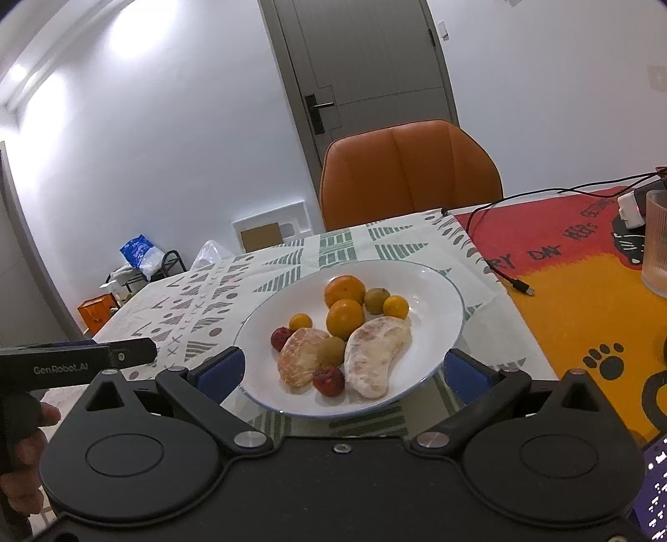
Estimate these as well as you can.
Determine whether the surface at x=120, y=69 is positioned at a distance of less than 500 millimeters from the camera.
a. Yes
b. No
b. No
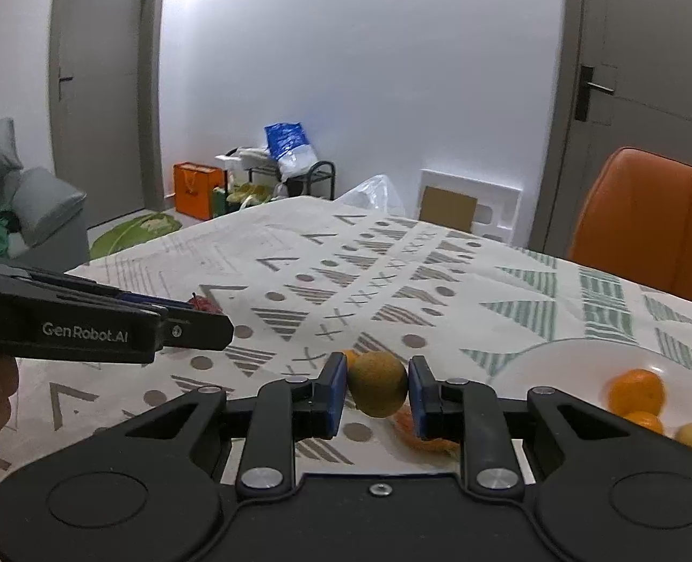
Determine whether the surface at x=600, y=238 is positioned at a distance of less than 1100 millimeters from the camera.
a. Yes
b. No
a. Yes
